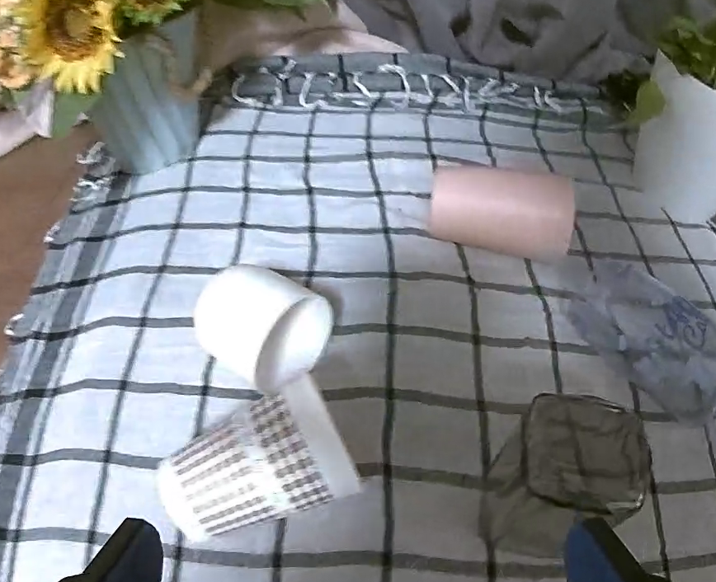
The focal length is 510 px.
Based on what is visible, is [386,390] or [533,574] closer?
[533,574]

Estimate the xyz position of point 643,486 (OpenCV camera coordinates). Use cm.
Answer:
(13.1, 8.4, 19.0)

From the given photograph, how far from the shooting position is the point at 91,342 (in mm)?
343

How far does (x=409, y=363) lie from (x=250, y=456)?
0.138 meters

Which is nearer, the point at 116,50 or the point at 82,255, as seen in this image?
the point at 116,50

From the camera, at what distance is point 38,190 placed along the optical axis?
0.497m

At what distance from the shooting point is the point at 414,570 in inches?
9.52

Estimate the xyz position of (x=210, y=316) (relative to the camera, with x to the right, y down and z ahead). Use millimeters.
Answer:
(-87, 14, 293)

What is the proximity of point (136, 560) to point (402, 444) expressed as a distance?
22.1 cm

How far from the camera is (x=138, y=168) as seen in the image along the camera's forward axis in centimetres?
48.0

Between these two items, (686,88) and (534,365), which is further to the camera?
(686,88)

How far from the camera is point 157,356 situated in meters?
0.335

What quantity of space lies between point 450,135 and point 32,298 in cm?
43.9

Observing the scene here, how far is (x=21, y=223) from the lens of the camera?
45.7 cm

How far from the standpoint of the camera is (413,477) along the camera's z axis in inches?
10.97

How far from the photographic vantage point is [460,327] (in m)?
0.351

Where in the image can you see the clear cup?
(657, 340)

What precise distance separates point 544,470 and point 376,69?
0.484 m
